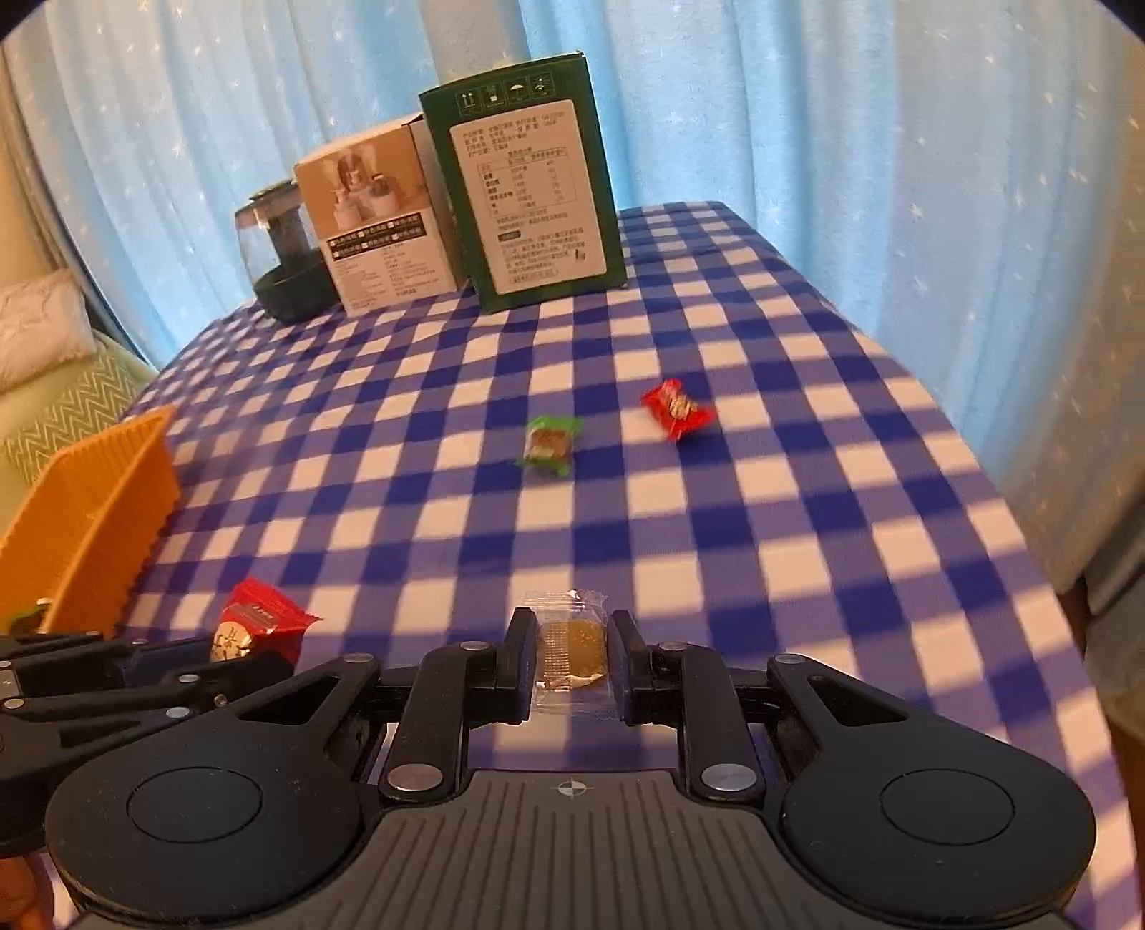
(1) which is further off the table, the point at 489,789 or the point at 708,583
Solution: The point at 489,789.
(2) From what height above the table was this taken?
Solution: 0.194 metres.
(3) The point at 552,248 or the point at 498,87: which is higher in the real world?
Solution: The point at 498,87.
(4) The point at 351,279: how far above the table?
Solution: 0.037 metres.
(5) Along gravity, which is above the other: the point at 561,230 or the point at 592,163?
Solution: The point at 592,163.
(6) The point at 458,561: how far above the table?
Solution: 0.000 metres.
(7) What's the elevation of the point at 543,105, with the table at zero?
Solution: 0.166 metres.
